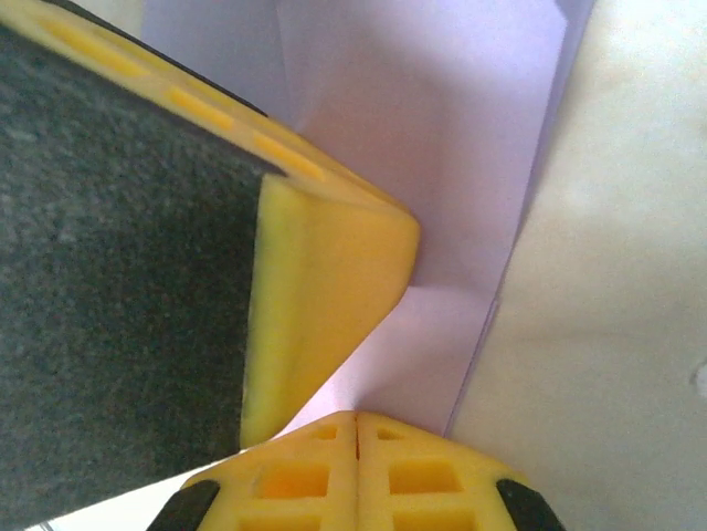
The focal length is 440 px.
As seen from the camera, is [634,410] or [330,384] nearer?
[634,410]

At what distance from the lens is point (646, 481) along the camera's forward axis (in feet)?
0.213

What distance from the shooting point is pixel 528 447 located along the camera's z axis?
7.4cm

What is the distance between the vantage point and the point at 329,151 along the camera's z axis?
83 mm

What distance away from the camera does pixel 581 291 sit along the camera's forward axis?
65 mm

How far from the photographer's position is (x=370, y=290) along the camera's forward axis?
0.062 m

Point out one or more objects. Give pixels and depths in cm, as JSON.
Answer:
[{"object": "paper", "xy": [442, 134], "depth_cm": 7.1}]

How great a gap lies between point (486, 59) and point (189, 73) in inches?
1.89

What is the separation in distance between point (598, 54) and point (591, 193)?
1.8 cm

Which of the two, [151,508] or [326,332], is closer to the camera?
[326,332]

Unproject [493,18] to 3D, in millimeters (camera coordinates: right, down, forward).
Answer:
(21, -37, 64)

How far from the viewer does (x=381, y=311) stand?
69mm

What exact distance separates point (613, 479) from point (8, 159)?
3.37 inches

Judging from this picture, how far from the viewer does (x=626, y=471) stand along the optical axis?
66mm

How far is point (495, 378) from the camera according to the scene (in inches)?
2.93

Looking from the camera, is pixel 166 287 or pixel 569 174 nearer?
pixel 166 287

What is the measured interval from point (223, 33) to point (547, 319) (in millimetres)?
85

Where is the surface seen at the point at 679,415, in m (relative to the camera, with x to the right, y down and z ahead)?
(0.046, 0.021, 0.061)
